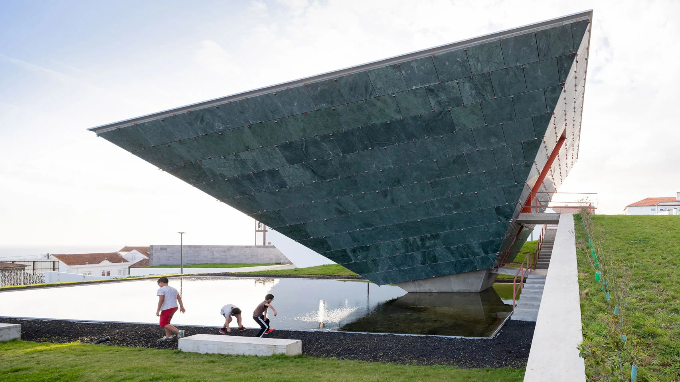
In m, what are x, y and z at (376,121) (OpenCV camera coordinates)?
(1.01, -1.94, 12.35)

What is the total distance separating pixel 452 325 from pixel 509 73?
662 centimetres

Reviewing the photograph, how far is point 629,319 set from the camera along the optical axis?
5.33 m

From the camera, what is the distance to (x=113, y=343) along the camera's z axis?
9305 millimetres

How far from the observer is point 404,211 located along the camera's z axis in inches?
573

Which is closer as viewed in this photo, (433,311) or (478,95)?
(478,95)

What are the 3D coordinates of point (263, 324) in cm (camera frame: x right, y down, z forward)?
(-172, 302, 994)

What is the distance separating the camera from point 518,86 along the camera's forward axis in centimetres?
1145

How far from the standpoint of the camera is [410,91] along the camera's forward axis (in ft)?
38.4

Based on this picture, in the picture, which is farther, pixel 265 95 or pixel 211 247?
pixel 211 247

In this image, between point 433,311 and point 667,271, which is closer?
point 667,271

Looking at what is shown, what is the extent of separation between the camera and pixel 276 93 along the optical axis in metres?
12.0

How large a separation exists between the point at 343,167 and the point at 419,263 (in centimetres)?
535

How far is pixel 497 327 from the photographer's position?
10898 mm

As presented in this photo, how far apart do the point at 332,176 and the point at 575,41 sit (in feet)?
24.1

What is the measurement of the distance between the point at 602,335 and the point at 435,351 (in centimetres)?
384

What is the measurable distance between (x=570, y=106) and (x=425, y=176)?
4923 mm

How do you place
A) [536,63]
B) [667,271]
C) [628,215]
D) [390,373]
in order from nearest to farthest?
[390,373], [667,271], [536,63], [628,215]

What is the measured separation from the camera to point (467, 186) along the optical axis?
13797mm

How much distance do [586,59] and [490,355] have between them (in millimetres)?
8752

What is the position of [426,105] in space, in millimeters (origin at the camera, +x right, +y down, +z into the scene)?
(2348, -2326, 11953)

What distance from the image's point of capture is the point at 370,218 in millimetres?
14789

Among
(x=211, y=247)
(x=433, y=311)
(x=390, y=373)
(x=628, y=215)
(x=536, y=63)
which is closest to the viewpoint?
(x=390, y=373)
